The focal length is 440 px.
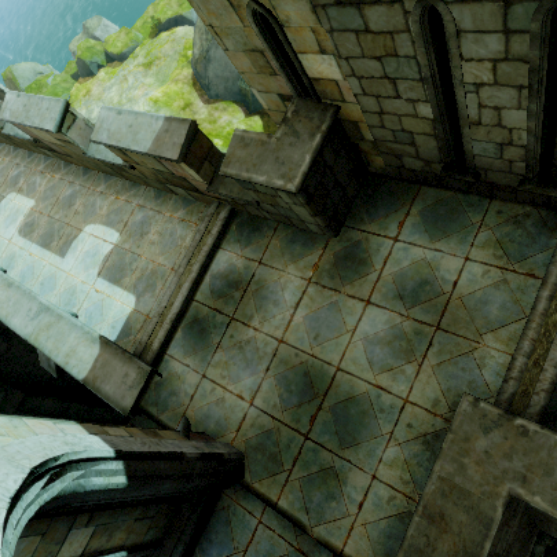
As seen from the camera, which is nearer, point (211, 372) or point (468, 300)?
point (468, 300)

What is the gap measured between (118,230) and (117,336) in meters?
2.40

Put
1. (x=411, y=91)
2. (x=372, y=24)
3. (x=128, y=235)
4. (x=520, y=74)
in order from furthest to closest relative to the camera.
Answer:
(x=128, y=235) → (x=411, y=91) → (x=372, y=24) → (x=520, y=74)

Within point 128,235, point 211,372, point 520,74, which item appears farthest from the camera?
point 128,235

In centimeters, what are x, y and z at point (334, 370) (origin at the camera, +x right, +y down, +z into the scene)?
(78, 126, 597)

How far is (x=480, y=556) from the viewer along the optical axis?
159 inches

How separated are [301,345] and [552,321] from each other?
317cm

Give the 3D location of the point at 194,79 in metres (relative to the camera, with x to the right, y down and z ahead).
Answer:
(-4.73, -11.34, 25.46)

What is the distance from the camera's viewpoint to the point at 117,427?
5.10 metres

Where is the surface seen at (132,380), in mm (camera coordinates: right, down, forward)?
(-2320, 1634, 7099)

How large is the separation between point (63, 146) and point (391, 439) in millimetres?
8871

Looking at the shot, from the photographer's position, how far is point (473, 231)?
18.9 feet

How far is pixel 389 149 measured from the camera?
19.5ft

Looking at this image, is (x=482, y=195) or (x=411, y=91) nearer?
(x=411, y=91)

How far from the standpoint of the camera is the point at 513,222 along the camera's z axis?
557cm

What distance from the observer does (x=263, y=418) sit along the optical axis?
6210mm

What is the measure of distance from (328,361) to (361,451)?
4.10ft

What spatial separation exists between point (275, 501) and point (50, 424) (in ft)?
9.82

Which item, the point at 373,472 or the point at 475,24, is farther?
the point at 373,472

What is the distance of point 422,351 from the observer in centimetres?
553

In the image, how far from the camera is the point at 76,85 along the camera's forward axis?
31.7 m

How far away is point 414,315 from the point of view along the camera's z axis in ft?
18.8

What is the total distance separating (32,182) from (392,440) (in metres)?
11.2
